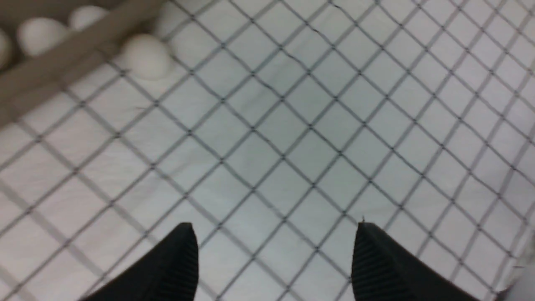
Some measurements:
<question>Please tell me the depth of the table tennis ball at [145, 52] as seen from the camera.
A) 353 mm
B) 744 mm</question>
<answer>A</answer>
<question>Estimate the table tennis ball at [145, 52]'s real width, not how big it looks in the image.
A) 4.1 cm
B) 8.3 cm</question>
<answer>A</answer>
